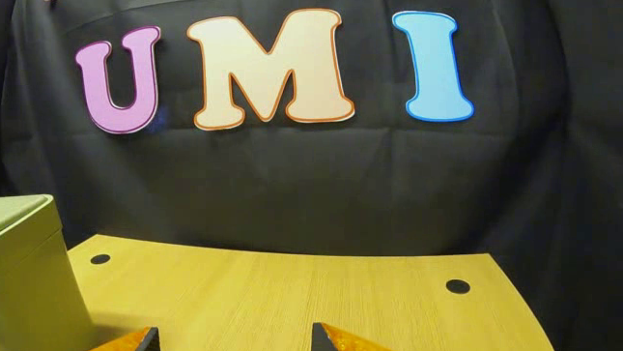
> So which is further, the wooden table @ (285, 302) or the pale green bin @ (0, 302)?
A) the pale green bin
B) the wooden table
B) the wooden table
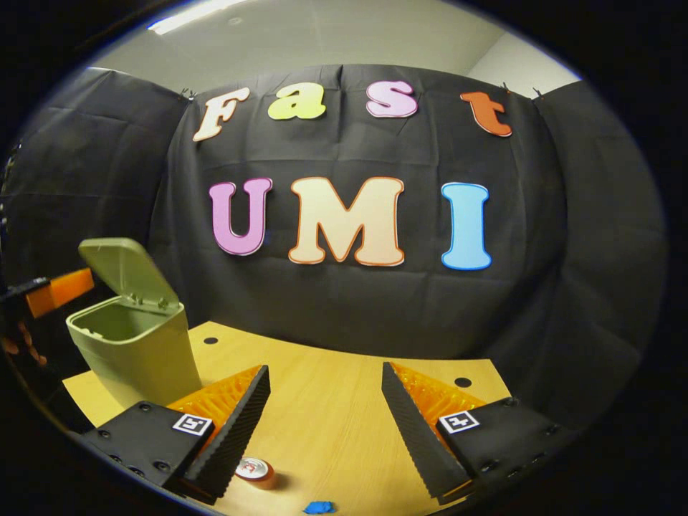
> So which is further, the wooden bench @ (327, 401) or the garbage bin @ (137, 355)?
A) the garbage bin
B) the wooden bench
B) the wooden bench
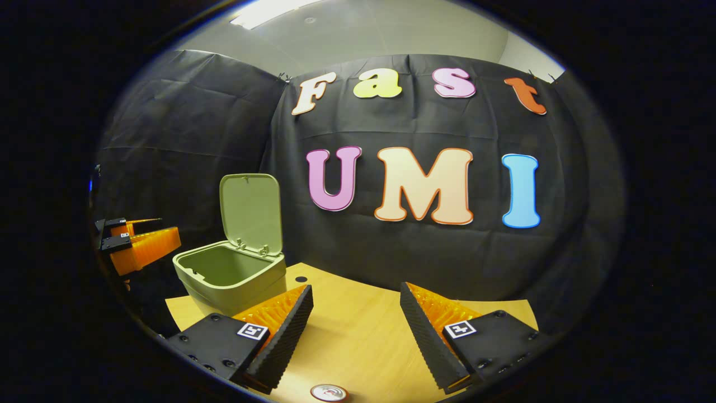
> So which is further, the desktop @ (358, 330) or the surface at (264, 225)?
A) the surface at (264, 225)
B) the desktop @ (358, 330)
B) the desktop @ (358, 330)
